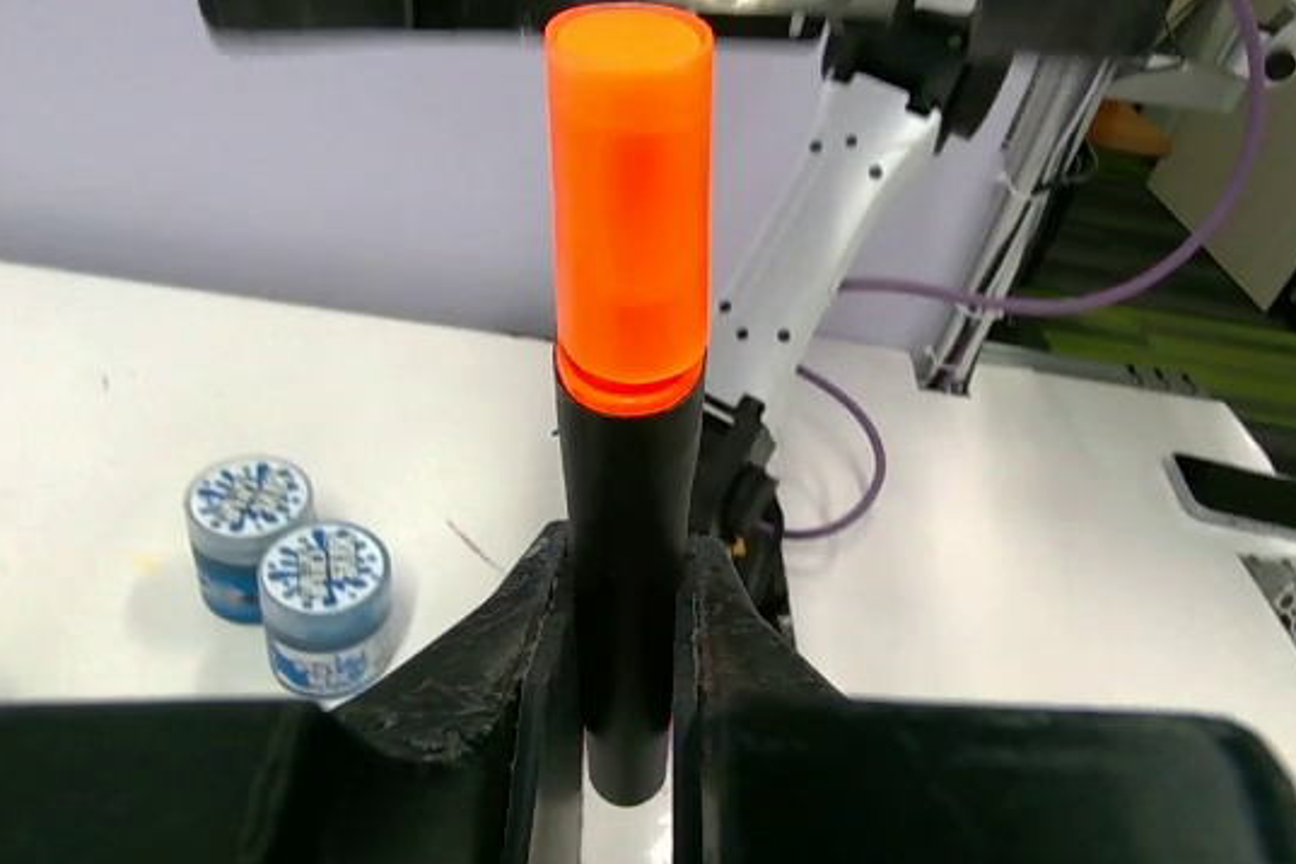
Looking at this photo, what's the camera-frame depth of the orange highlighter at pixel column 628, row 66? 7.5 cm from the camera.
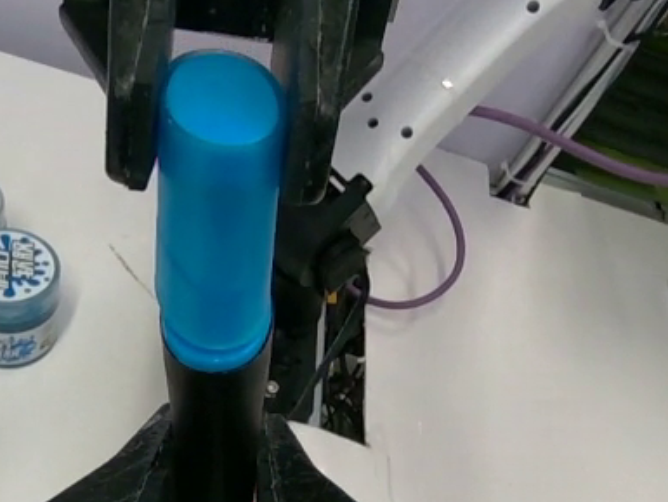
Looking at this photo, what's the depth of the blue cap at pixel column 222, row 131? 8.1 cm from the camera.
